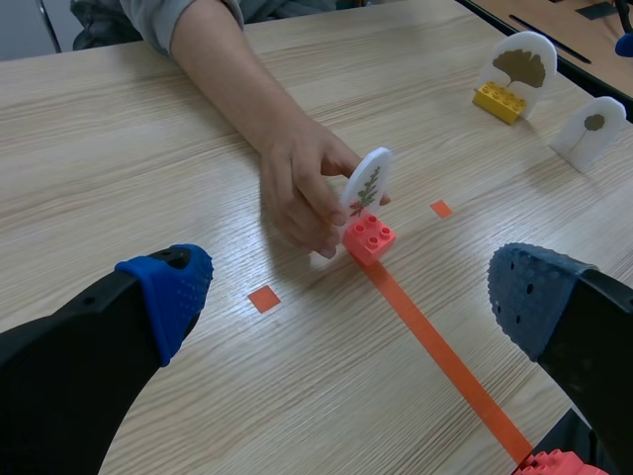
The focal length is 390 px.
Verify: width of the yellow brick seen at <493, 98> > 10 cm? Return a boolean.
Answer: False
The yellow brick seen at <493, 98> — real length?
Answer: 6.4 cm
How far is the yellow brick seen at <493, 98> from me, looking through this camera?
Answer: 52.9 cm
